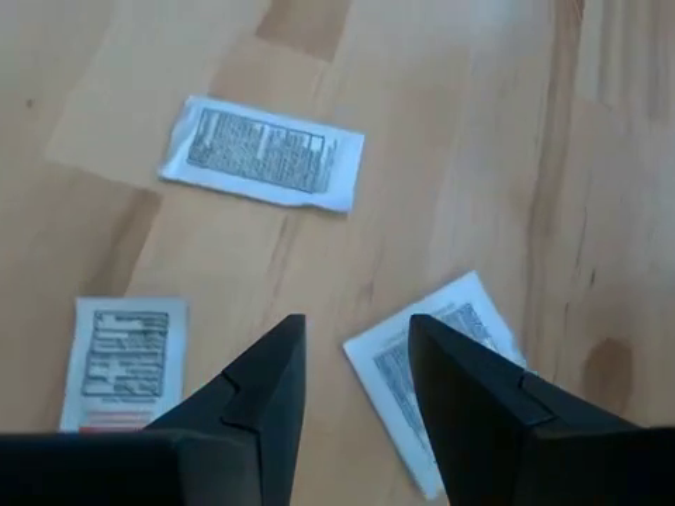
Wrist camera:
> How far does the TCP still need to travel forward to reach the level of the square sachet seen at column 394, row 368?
Roughly 23 millimetres ahead of the tips.
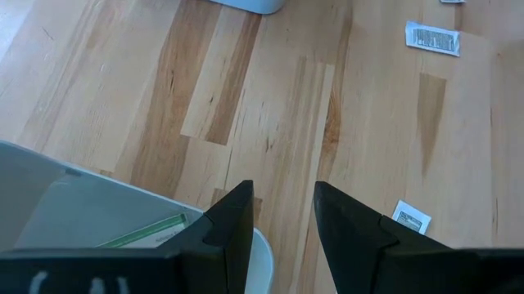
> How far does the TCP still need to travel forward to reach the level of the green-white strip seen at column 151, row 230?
Roughly 86 millimetres ahead of the tips.
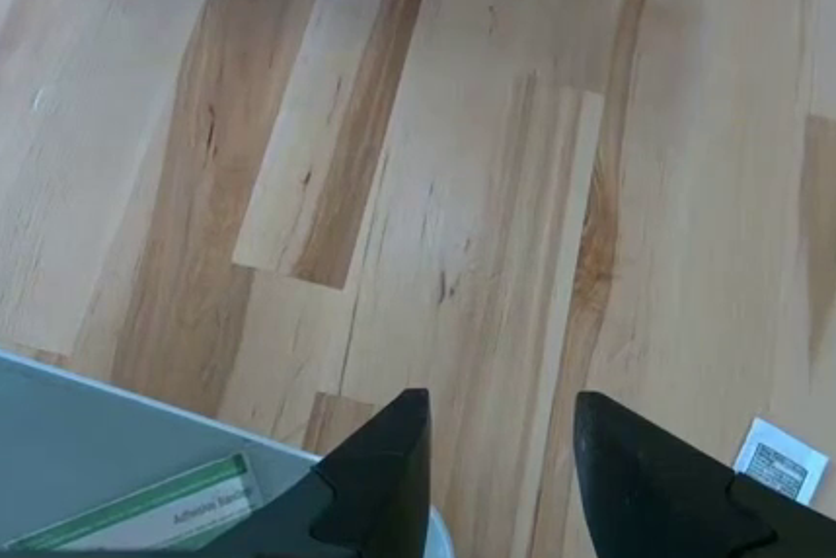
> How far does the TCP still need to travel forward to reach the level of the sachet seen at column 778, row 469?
Roughly 113 millimetres ahead of the tips.
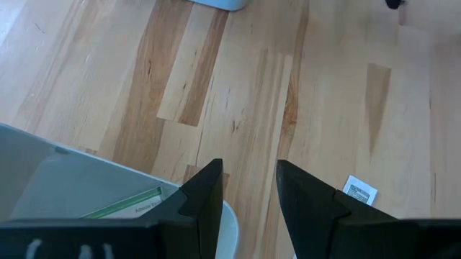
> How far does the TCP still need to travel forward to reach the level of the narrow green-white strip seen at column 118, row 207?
Roughly 80 millimetres ahead of the tips.
